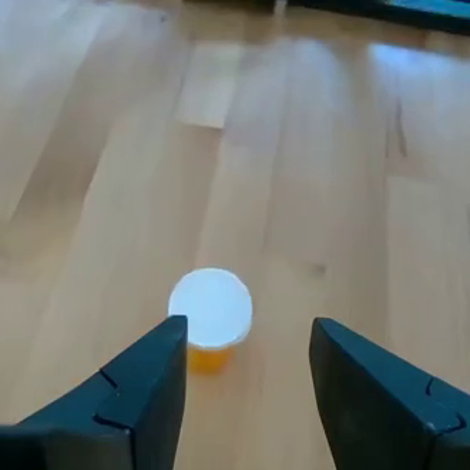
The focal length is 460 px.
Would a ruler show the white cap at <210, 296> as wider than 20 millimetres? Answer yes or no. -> yes
